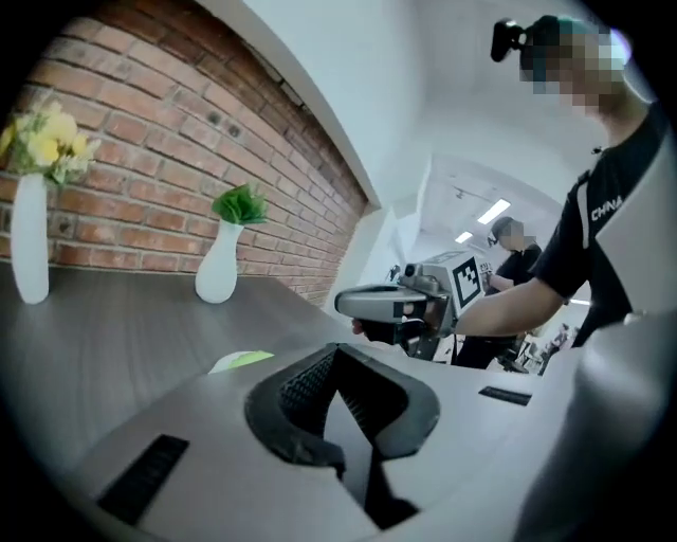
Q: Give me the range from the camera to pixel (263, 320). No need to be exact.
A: The depth is 395 millimeters.
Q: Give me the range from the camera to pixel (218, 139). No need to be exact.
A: The depth is 315 millimeters.
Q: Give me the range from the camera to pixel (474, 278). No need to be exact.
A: The depth is 170 millimeters.
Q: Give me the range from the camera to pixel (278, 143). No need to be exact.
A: The depth is 476 millimeters.
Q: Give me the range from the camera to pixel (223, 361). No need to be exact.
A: The depth is 214 millimeters.
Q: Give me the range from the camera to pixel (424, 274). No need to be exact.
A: The depth is 209 millimeters.
